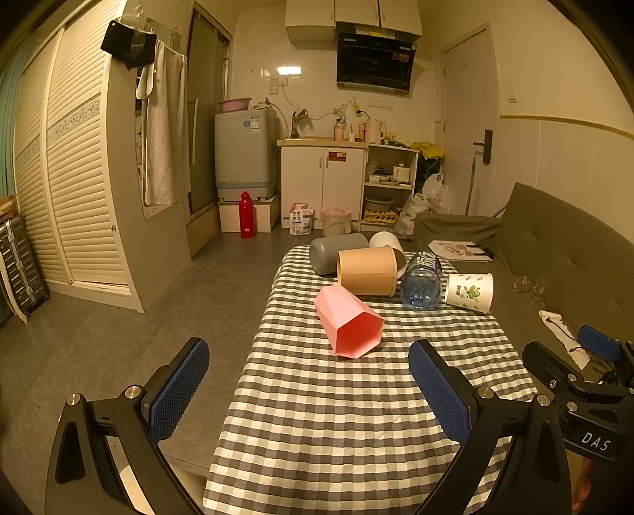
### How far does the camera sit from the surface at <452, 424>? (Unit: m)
0.061

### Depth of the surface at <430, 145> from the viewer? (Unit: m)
1.867

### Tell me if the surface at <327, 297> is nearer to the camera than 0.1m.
no

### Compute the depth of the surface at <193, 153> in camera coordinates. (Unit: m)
1.508

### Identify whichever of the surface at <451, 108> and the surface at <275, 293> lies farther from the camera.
surface at <451, 108>

